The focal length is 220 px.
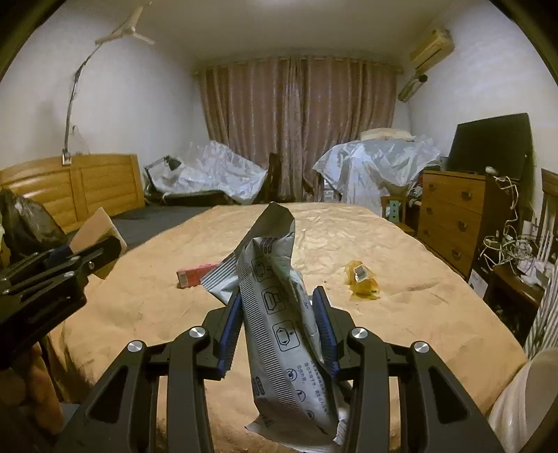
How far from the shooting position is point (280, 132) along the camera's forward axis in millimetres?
2507

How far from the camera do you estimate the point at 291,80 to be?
2239 mm

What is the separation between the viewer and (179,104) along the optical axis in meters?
2.173

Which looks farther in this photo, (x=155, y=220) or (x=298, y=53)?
(x=298, y=53)

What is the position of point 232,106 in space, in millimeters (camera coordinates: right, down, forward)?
(-621, -1752, 2464)

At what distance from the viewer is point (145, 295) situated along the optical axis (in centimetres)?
40.8

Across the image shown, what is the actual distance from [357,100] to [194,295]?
9.588 ft

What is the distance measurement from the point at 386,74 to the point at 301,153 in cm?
182.0

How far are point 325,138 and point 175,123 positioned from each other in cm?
191.4

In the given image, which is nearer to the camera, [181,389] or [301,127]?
[181,389]

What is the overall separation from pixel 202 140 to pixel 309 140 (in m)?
1.477

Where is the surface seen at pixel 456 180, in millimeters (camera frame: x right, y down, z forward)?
(1172, -365, 1009)

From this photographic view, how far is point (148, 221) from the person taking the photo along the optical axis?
117.6cm

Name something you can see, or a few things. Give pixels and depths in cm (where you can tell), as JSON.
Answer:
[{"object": "black trash bag", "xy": [27, 223]}, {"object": "wooden dresser", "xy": [456, 223], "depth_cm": 103.4}, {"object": "small red box", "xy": [193, 275], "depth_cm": 44.7}, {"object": "orange bedspread", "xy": [400, 313], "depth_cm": 32.5}, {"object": "crumpled silver-grey printed wrapper", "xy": [279, 313], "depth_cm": 9.5}, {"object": "yellow wrapper", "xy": [362, 279], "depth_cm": 39.3}]

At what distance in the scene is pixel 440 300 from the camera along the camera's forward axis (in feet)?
1.074

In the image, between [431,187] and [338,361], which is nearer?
[338,361]

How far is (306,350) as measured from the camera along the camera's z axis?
0.276 ft

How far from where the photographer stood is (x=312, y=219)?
41.98 inches
